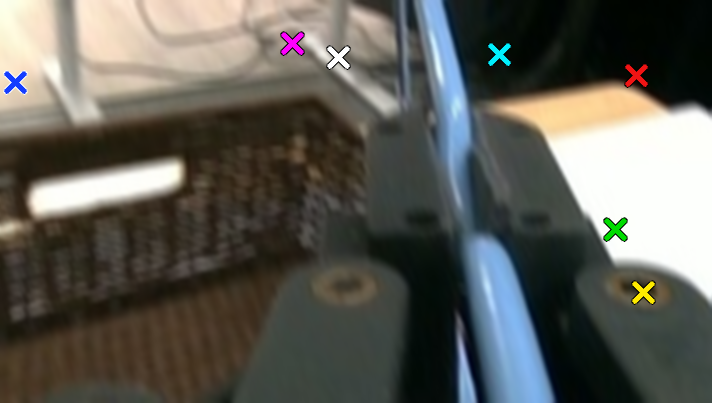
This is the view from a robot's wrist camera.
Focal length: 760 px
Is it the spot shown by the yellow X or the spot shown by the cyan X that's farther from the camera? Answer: The spot shown by the cyan X.
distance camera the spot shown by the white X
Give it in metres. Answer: 2.37 m.
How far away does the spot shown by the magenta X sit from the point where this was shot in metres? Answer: 2.42 m.
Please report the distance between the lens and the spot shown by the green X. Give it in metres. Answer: 0.60 m.
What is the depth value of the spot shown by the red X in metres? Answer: 1.61 m.
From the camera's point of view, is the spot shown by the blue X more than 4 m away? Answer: No.
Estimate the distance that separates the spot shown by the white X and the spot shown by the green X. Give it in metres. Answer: 1.85 m.
